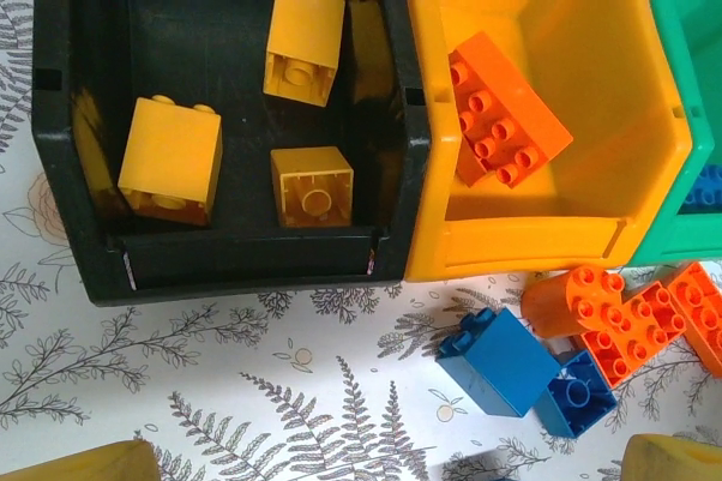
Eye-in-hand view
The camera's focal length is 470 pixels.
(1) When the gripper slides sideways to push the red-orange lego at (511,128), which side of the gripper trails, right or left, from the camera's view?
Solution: left
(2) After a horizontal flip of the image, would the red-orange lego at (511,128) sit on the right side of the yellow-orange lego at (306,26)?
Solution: no
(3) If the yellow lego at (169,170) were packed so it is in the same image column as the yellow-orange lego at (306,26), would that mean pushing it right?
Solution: yes
